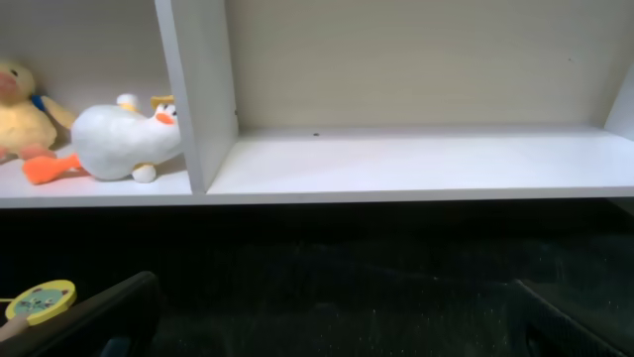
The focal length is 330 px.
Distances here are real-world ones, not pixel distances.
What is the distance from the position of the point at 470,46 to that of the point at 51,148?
22.65 inches

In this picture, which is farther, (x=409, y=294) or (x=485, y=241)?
(x=485, y=241)

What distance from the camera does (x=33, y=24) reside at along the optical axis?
0.391 m

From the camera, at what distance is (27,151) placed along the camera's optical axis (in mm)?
375

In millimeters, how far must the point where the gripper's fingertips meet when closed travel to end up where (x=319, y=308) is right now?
218

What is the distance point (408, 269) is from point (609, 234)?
0.259m

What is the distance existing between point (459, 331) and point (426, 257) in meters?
0.093

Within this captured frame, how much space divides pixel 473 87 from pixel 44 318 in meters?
0.570

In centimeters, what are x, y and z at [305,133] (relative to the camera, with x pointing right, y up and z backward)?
(-1.4, 7.0, -47.0)

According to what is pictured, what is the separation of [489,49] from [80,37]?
0.538 m

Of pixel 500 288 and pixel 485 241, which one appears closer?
pixel 500 288

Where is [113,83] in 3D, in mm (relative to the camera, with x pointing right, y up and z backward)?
(-269, 130, -429)

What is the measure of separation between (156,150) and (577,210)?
523 mm

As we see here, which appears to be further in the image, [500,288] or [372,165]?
[372,165]

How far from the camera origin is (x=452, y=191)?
1.054 feet

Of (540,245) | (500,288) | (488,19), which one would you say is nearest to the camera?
(500,288)

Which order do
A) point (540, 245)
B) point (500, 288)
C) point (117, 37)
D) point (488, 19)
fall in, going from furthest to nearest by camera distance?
point (488, 19), point (117, 37), point (540, 245), point (500, 288)

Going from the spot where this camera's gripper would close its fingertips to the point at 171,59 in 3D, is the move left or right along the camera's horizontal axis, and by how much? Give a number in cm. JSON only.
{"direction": "left", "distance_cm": 11.3}

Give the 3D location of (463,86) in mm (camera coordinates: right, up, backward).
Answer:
(217, 139, -474)

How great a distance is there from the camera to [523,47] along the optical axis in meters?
0.450

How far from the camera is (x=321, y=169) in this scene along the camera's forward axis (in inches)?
14.19

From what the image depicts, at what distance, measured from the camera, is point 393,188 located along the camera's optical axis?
12.60 inches

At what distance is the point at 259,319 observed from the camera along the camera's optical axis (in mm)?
289

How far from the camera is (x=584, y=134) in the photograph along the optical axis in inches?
18.12

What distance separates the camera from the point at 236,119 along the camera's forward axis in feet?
1.485

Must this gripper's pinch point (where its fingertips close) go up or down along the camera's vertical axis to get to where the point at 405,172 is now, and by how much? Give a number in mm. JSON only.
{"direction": "up", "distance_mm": 41}

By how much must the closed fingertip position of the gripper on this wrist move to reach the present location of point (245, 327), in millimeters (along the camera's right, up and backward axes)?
(-62, -97, -182)
